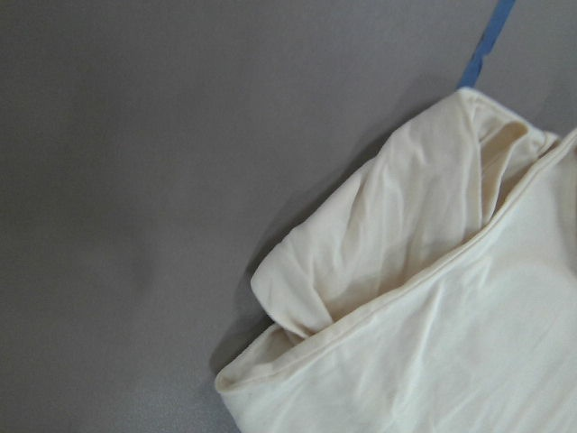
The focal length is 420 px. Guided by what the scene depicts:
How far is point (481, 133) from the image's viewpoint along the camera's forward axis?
0.221 meters

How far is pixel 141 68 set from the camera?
16.7 centimetres

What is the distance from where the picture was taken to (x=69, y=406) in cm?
17.8

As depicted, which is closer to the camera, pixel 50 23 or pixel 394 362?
pixel 50 23

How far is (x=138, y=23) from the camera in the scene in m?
0.164

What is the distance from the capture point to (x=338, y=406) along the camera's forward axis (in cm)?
20.6

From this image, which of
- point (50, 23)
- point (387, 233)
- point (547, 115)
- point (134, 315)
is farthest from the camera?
point (547, 115)

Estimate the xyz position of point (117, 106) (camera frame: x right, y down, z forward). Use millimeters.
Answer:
(-68, -44, 166)

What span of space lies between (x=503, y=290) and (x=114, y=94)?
0.767 feet

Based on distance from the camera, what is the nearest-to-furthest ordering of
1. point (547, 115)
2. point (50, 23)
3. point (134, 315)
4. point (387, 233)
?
point (50, 23), point (134, 315), point (387, 233), point (547, 115)

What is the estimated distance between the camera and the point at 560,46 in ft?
0.799

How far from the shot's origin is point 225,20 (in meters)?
0.175

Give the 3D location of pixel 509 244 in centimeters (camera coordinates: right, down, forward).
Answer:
(13.2, 1.5, 25.0)

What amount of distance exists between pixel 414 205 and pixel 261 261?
79 millimetres

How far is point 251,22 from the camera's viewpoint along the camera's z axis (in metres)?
0.179

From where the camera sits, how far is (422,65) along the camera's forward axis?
21.3 cm

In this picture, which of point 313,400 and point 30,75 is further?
point 313,400

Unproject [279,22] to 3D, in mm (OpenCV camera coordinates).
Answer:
(-4, -86, 183)

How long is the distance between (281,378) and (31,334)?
10.5 centimetres

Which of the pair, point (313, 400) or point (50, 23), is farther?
point (313, 400)

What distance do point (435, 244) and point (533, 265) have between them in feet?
0.318

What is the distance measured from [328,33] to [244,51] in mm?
41

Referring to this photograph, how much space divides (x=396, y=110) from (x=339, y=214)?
0.063m
